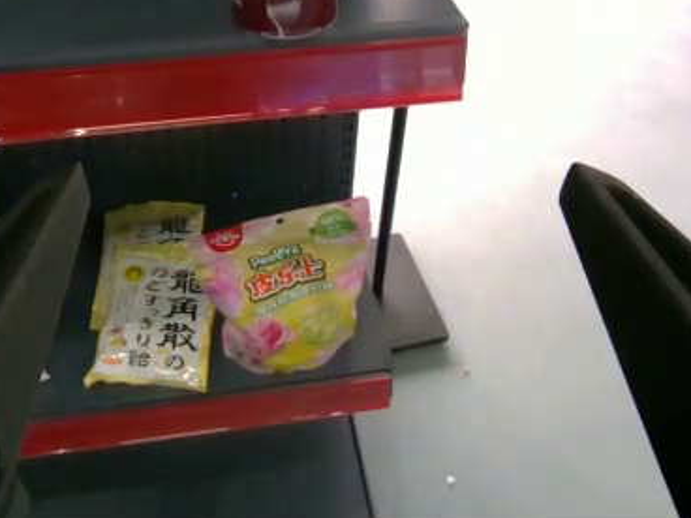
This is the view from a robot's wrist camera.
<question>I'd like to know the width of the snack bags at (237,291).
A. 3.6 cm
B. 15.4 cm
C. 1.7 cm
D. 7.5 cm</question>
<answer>B</answer>
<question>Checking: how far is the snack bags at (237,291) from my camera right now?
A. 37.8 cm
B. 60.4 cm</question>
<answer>B</answer>
